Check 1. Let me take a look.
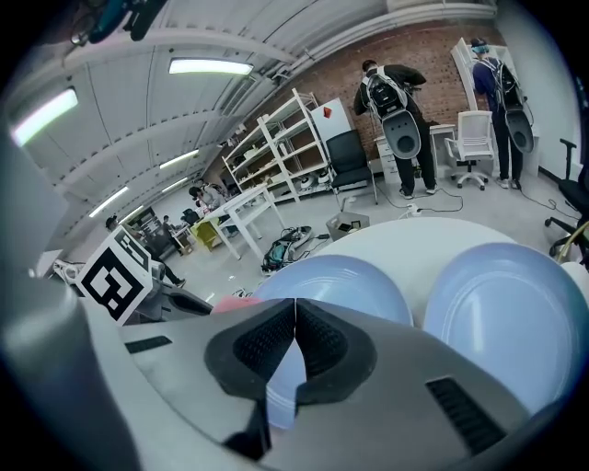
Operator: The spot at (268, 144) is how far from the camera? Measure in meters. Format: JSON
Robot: {"answer_m": 2.63}
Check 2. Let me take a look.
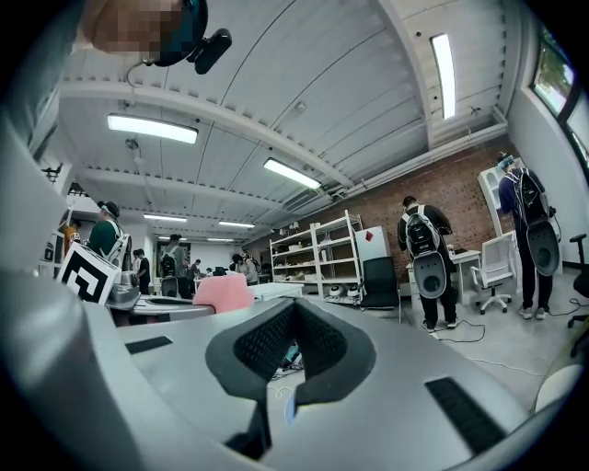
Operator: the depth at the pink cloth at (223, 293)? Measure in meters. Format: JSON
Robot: {"answer_m": 0.18}
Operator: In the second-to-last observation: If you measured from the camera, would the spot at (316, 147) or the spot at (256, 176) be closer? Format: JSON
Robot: {"answer": "spot at (316, 147)"}
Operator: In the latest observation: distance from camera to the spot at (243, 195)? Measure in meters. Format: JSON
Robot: {"answer_m": 3.41}
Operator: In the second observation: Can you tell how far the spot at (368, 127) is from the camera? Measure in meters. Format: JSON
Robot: {"answer_m": 1.75}
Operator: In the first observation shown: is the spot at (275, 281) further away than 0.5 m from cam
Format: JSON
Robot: {"answer": false}
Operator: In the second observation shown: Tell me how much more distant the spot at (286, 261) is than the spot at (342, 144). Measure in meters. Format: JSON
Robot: {"answer_m": 2.62}
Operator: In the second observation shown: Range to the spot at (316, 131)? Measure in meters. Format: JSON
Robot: {"answer_m": 1.84}
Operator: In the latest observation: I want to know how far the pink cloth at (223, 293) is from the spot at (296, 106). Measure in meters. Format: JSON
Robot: {"answer_m": 2.07}
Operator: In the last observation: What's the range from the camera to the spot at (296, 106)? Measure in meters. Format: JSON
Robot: {"answer_m": 1.42}
